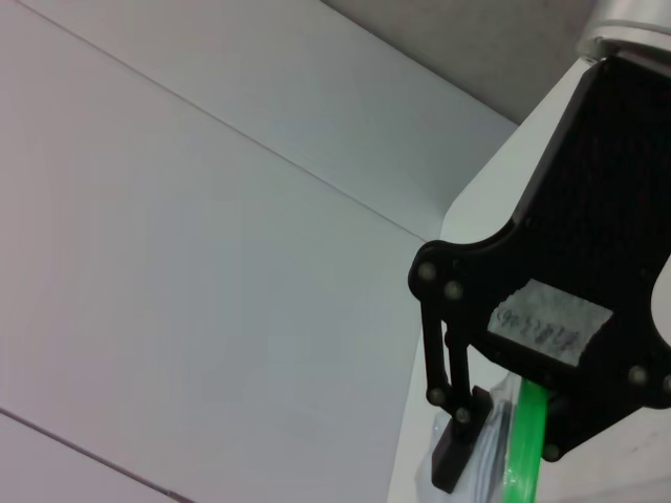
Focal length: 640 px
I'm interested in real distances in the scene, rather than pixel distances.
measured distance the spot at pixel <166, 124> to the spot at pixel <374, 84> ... 28 cm
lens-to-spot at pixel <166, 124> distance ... 57 cm
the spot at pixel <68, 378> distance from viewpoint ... 42 cm
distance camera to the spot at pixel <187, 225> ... 52 cm
